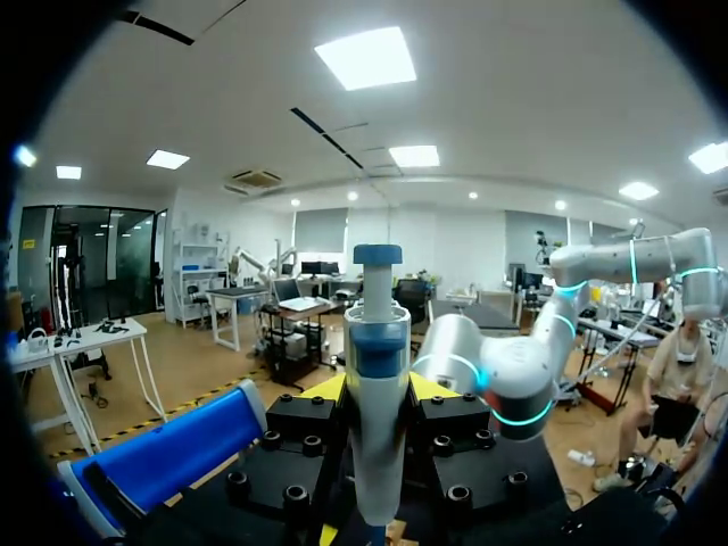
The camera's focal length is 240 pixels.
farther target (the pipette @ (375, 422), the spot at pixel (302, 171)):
the spot at pixel (302, 171)
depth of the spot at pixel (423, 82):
4 ft
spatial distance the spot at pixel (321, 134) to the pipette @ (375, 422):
9 ft
